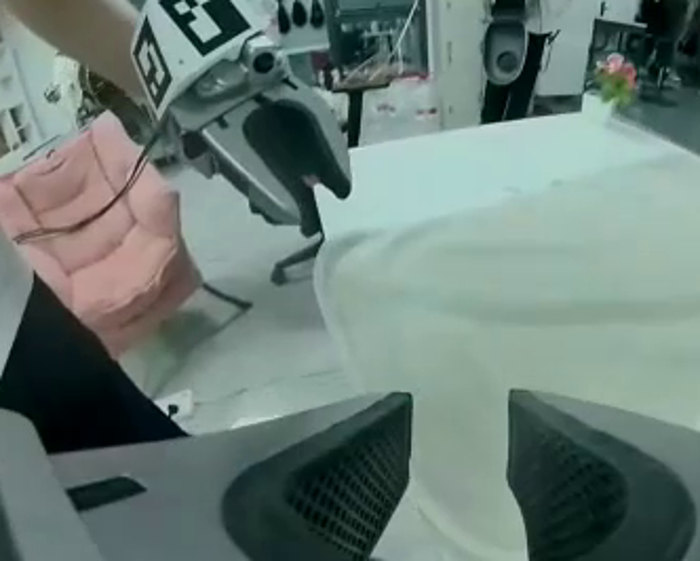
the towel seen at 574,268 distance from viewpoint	25.1 cm.
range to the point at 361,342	26.1 cm.
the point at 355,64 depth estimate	274.2 cm.
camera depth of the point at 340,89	117.6 cm.
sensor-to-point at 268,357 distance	121.1 cm.
